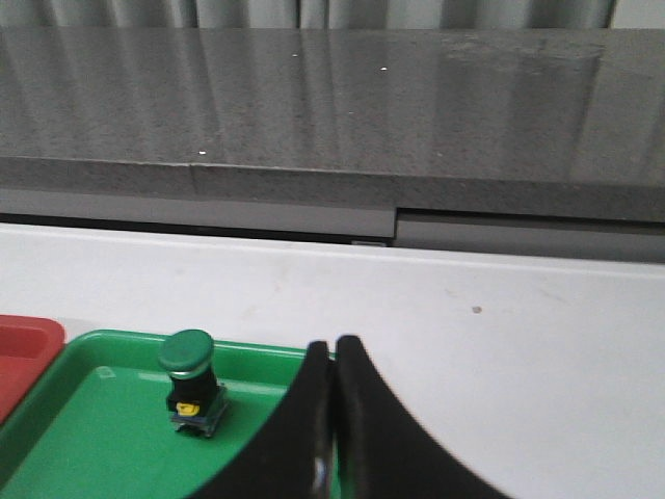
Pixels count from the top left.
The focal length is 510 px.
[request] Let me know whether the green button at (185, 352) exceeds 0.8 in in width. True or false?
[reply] true
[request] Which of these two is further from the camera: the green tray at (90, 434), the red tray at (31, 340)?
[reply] red tray
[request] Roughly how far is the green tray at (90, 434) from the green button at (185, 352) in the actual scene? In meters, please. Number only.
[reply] 0.112
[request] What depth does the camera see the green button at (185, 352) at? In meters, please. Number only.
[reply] 0.351
